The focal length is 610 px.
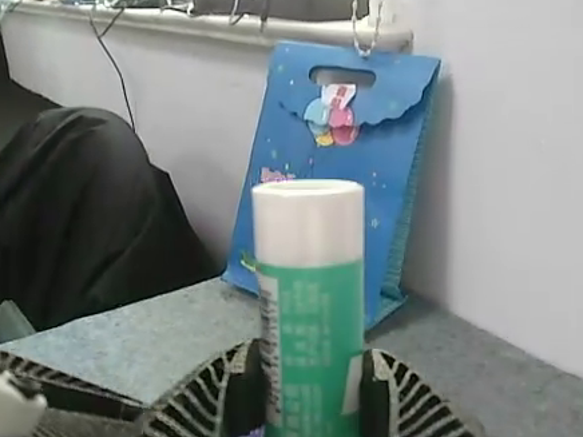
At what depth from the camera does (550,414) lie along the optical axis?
439 millimetres

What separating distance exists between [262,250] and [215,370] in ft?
0.083

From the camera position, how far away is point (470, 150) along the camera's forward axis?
53.6cm

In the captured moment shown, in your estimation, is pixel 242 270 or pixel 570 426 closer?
pixel 570 426

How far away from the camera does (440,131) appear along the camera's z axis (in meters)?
0.557

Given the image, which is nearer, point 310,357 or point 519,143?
point 310,357

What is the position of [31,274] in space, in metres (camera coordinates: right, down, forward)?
(-0.394, 0.086, 0.951)

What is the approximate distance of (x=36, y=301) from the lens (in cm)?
93.2

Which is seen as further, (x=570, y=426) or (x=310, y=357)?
(x=570, y=426)

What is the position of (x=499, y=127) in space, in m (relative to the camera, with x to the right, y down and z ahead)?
(0.176, -0.077, 0.508)

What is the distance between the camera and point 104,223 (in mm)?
886

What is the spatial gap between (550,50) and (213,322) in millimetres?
373

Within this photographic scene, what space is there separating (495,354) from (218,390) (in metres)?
0.456

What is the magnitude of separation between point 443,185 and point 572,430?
24.1cm

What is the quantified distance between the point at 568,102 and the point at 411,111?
0.442ft

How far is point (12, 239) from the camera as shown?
0.941m

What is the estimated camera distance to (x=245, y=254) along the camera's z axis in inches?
24.78

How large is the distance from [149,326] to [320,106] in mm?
266

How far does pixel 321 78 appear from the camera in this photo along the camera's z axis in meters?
0.598

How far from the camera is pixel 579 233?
0.468 meters

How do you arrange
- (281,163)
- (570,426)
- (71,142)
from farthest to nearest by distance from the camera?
(71,142), (281,163), (570,426)

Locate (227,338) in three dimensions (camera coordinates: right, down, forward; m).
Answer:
(-0.057, 0.109, 0.551)

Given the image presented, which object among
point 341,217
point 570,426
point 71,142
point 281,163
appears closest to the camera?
point 341,217
